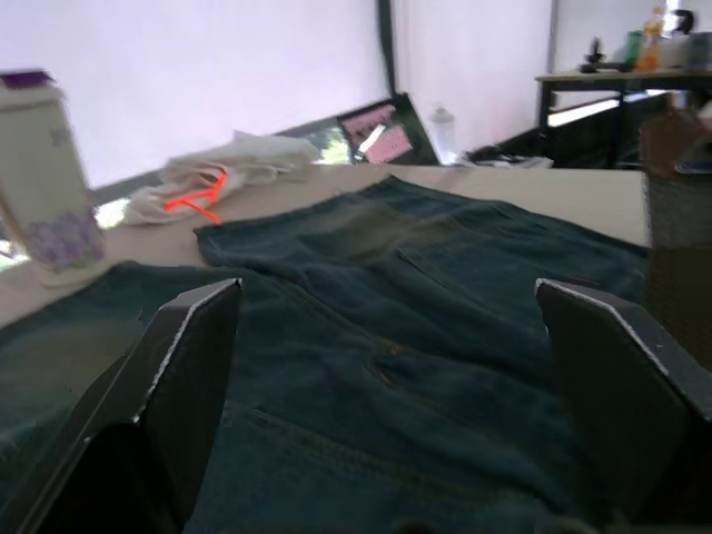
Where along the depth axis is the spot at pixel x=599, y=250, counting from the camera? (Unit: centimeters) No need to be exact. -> 35
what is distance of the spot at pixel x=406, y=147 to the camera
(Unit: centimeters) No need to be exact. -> 114
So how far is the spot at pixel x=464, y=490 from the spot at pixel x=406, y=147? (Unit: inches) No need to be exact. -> 41
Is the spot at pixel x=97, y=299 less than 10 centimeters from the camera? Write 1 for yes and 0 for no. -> 0
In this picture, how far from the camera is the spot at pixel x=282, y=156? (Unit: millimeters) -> 702
